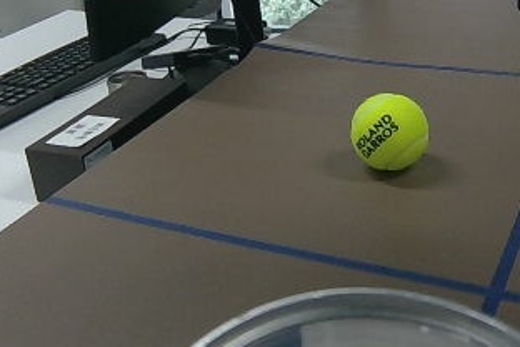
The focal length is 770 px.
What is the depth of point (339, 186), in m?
0.675
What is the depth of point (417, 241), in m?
0.589
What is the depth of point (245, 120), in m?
0.814
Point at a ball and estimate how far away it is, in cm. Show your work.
Location: (387, 132)
Edge pixels: (350, 132), (427, 132)
Size in the image = 427 − 350 = 77 px
Physical size ≈ 6.6 cm
Depth = focal length × physical size / size in the image = 770 × 6.6 / 77 = 66.0 cm
